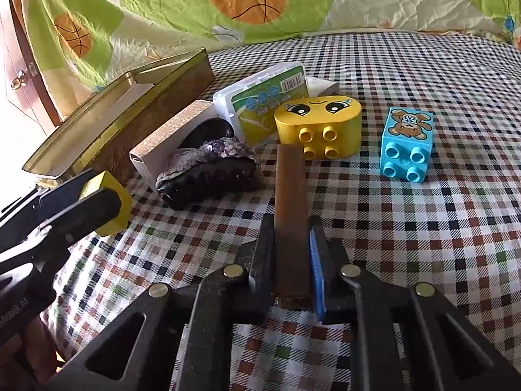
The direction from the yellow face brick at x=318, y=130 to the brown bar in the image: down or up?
down

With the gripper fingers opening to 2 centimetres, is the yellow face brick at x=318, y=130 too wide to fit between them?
yep

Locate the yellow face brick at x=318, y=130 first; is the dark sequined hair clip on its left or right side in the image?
left

